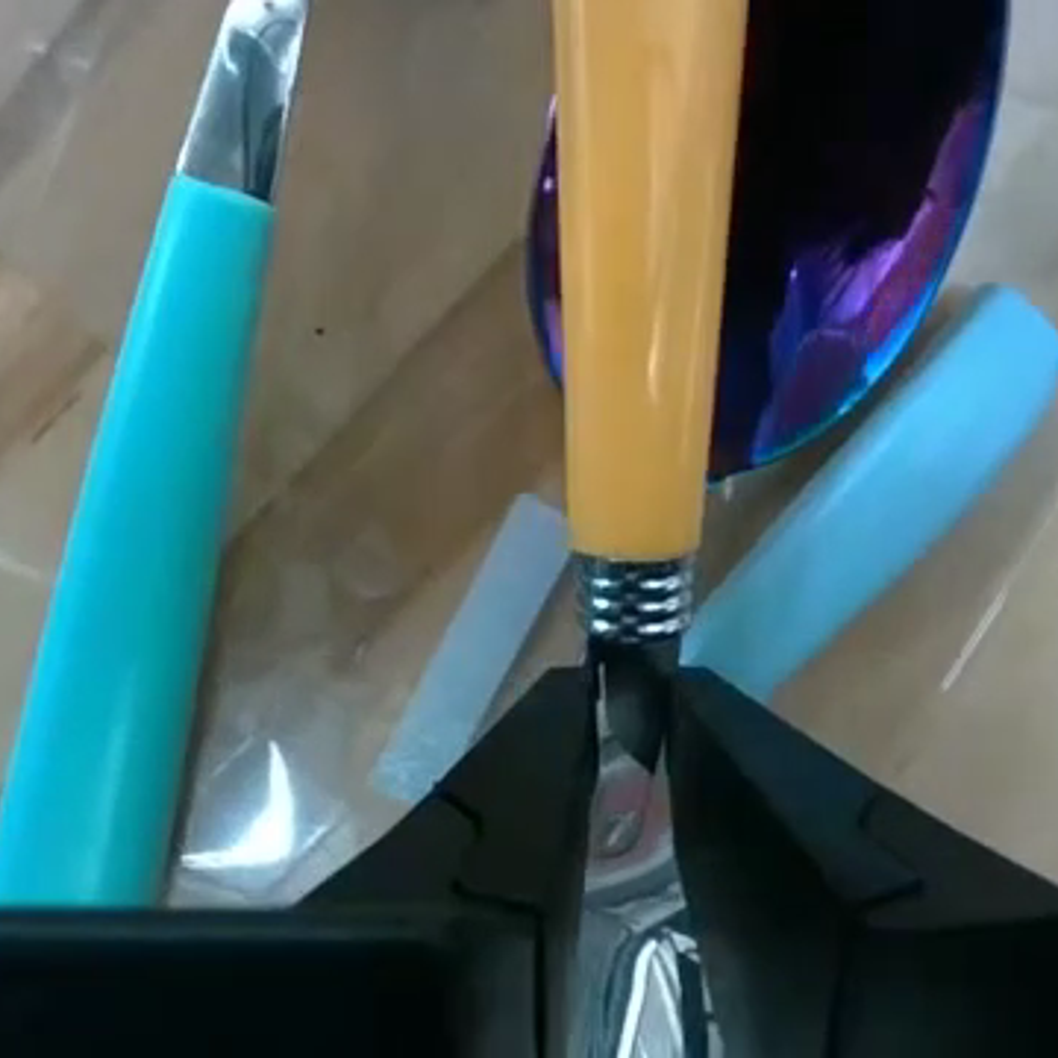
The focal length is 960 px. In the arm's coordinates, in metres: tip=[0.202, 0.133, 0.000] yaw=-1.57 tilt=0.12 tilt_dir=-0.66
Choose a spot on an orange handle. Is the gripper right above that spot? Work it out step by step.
Orange handle: pixel (645, 48)
Going straight down, the gripper lands at: (634, 704)
Error right in the picture ≈ -0.003 m
Error up in the picture ≈ 0.066 m
Picture right, in the arm's axes = (cos(yaw), sin(yaw)) = (cos(-1.57), sin(-1.57)) = (0.001, -1.000)
Picture up, in the arm's axes = (-sin(yaw), cos(yaw)) = (1.000, 0.001)
Move = error right × picture right + error up × picture up = -0.003 × (0.001, -1.000) + 0.066 × (1.000, 0.001) = (0.066, 0.003) m
Goal = tip + move = (0.202, 0.133) + (0.066, 0.003) = (0.268, 0.136) m
Length of the move = √(0.066² + 0.003²) = 0.066 m
Lined up (within 0.02 m)? 0.066 ≥ 0.02, so no
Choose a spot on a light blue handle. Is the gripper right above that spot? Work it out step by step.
Light blue handle: pixel (98, 762)
Going straight down, the gripper lands at: (634, 704)
Error right in the picture ≈ -0.061 m
Error up in the picture ≈ -0.005 m
Picture right, in the arm's axes = (cos(yaw), sin(yaw)) = (cos(-1.57), sin(-1.57)) = (0.001, -1.000)
Picture up, in the arm's axes = (-sin(yaw), cos(yaw)) = (1.000, 0.001)
Move = error right × picture right + error up × picture up = -0.061 × (0.001, -1.000) + (-0.005) × (1.000, 0.001) = (-0.005, 0.061) m
Goal = tip + move = (0.202, 0.133) + (-0.005, 0.061) = (0.197, 0.194) m
Length of the move = √((-0.005)² + 0.061²) = 0.061 m
Lined up (within 0.02 m)? 0.061 ≥ 0.02, so no
